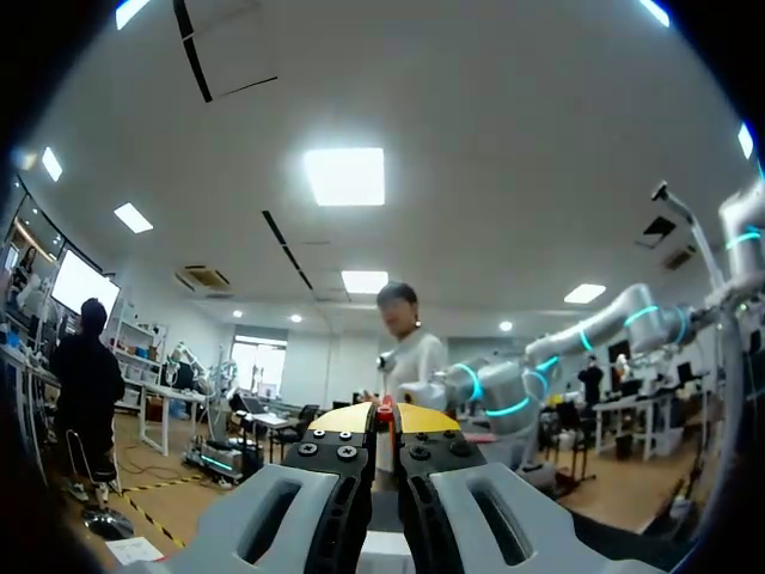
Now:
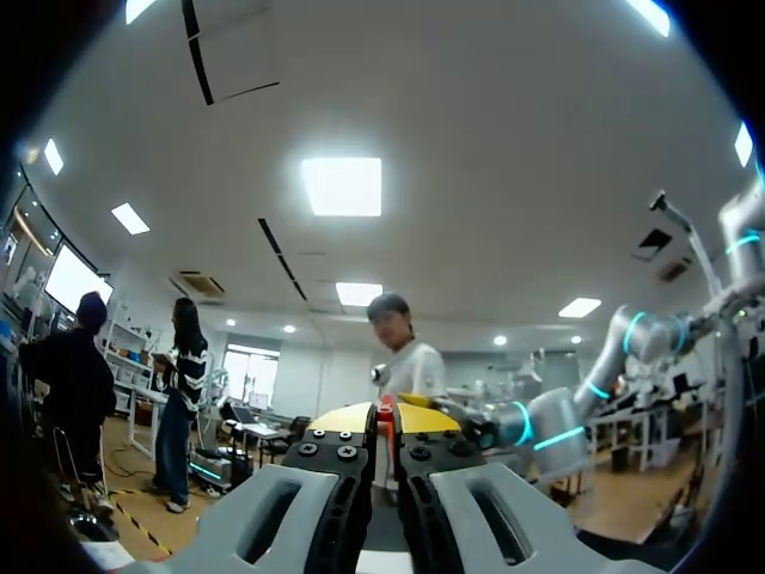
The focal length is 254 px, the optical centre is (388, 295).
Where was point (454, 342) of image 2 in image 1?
[460, 328]
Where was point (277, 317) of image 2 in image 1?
[284, 307]
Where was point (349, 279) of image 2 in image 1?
[355, 267]
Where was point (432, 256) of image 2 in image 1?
[436, 243]
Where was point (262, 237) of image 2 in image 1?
[266, 229]
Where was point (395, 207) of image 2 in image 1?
[398, 198]
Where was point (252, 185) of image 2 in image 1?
[255, 179]
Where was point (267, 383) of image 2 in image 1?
[275, 372]
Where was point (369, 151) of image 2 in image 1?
[371, 142]
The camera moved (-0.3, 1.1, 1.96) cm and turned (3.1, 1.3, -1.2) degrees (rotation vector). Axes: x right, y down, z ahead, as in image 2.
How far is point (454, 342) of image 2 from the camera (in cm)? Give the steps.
Match in image 1: (460, 328)
Lens distortion: small
Corrected for the turn = (460, 328) rotated by (-3.1, -1.3, 1.2) degrees = (454, 343)
Parallax in y = 343 - 342 = 1 px, too small to triangulate
Depth by eye ≈ 484.9 cm
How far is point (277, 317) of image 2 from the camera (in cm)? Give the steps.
Match in image 1: (284, 307)
Lens distortion: small
Corrected for the turn = (284, 307) rotated by (-3.1, -1.3, 1.2) degrees = (276, 319)
Parallax in y = 319 - 317 = 2 px, too small to triangulate
Depth by eye ≈ 408.9 cm
